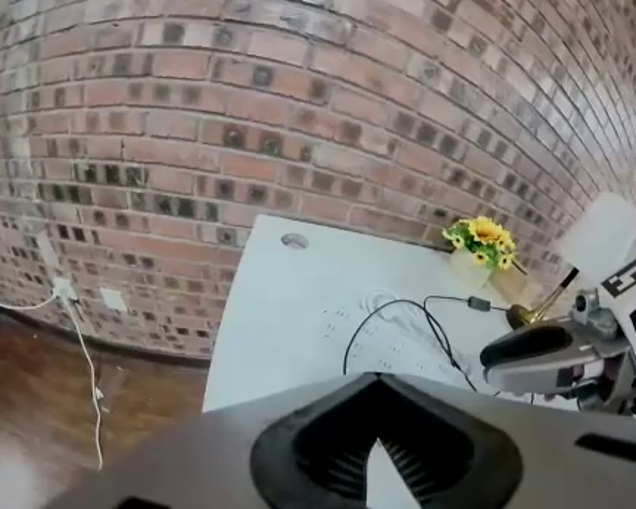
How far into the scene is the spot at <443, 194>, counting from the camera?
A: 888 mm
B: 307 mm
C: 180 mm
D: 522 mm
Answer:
D
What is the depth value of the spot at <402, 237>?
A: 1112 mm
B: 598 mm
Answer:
B
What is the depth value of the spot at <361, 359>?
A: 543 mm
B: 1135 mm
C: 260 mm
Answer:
C
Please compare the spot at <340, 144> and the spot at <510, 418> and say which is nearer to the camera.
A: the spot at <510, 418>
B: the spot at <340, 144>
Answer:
A
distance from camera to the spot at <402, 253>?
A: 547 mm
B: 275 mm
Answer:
A
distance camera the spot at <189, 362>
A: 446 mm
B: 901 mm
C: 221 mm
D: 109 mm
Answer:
B
